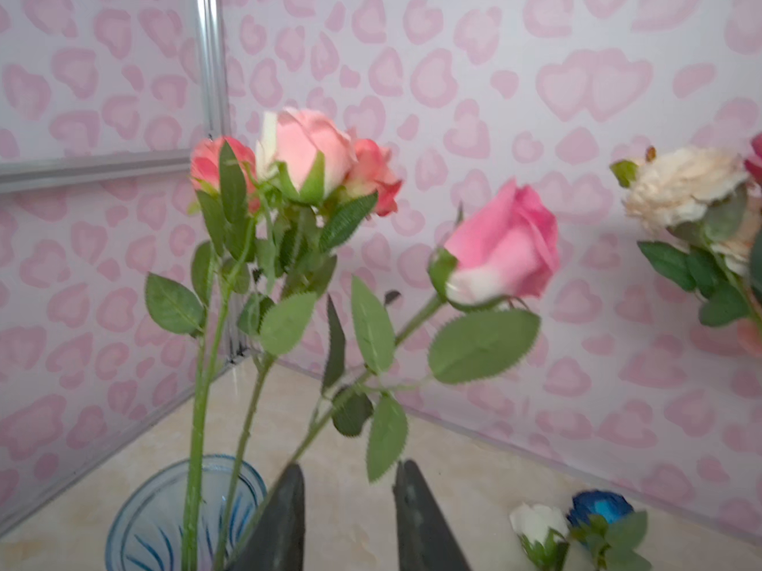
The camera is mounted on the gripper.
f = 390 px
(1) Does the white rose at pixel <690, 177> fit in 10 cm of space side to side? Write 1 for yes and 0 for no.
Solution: 1
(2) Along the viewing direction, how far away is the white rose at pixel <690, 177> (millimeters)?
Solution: Close to 264 mm.
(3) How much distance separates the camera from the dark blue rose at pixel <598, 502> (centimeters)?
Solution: 45.9 cm or so.
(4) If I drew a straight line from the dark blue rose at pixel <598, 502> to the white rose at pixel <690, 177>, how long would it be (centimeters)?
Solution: Roughly 38.2 cm.
